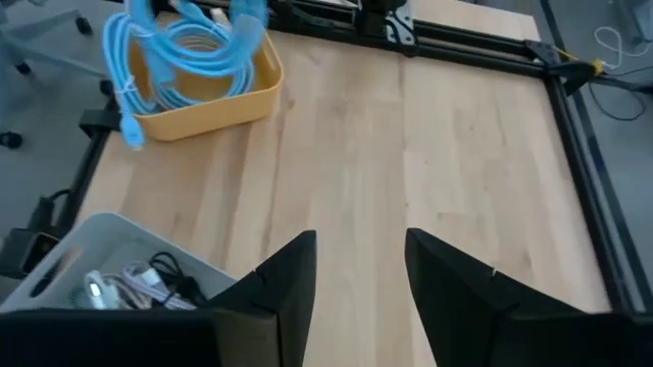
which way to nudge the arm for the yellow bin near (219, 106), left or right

left

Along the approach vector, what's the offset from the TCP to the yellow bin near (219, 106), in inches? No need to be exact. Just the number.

13

